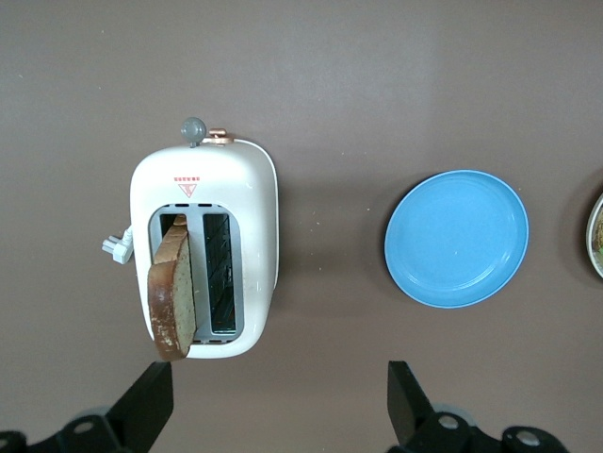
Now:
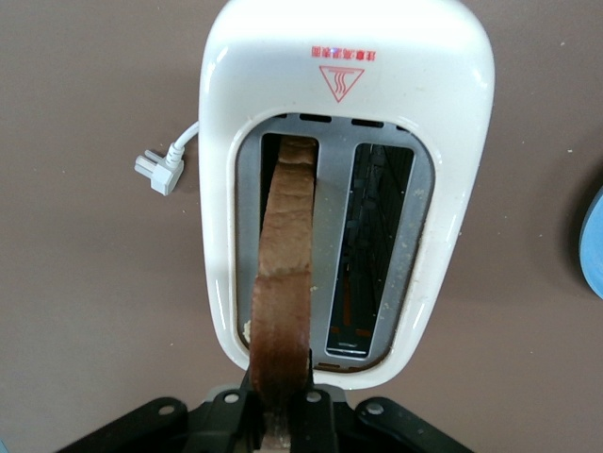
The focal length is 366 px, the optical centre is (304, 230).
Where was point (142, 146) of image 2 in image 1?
[107, 235]
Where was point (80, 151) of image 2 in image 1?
[65, 241]
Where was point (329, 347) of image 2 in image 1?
[214, 330]
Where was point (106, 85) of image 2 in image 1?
[84, 199]
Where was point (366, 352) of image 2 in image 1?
[235, 330]
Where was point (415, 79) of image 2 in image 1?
[218, 185]
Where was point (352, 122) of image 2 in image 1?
[198, 205]
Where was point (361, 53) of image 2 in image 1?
[193, 178]
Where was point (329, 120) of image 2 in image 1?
[188, 205]
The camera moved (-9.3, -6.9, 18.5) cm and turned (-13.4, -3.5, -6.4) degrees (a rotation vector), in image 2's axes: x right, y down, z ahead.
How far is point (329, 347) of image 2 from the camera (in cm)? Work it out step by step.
Same point in image 1: (214, 330)
Lens distortion: small
With the camera's turn undone = (214, 330) rotated by (13.4, 3.5, 6.4) degrees = (234, 233)
Parallax in y = 233 − 347 = -114 px
Pixels from centre = 233 − 230 = 3 px
Depth = (focal length × move down − pixels from centre × move ahead) ÷ parallax = (366 × (-6.9) − 3 × 18.5) ÷ (-114) = (-2525.4 − 55.5) ÷ (-114) = -2580.9 ÷ (-114) = 22.6 cm
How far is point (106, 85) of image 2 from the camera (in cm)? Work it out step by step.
Same point in image 1: (84, 199)
Lens distortion: small
With the camera's turn undone = (84, 199) rotated by (13.4, 3.5, 6.4) degrees = (112, 88)
Parallax in x = 112 − 106 = 6 px, too small to triangulate
Estimated depth ≈ 31.4 cm
